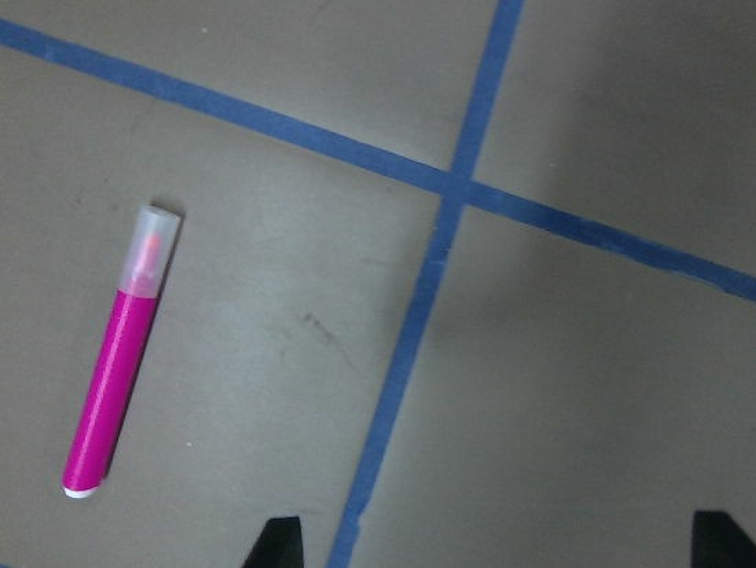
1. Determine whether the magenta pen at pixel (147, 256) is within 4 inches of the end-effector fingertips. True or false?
false
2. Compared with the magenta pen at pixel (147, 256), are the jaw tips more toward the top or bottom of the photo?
bottom
